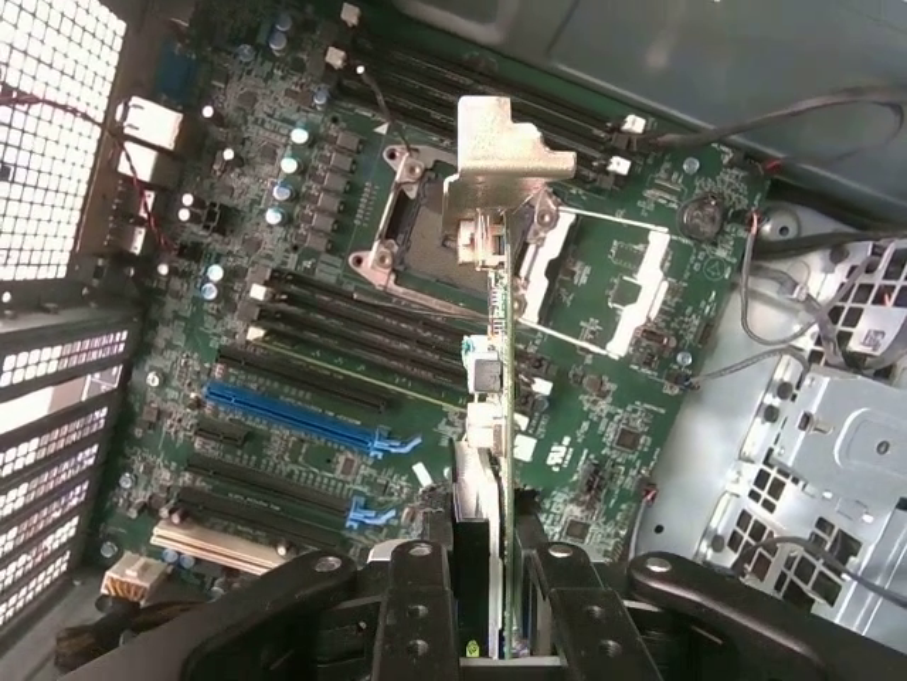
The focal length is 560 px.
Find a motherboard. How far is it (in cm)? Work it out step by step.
Pixel: (294, 422)
Endpoints: (146, 277), (702, 354)
Size in the image = √((702 - 146)² + (354 - 277)²) = 561 px
True size ≈ 29.4 cm
Distance = focal length · true size / size in the image = 560 · 29.4 / 561 = 29.3 cm
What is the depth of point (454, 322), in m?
0.291
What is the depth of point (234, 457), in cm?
29.9
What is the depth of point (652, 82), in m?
0.255
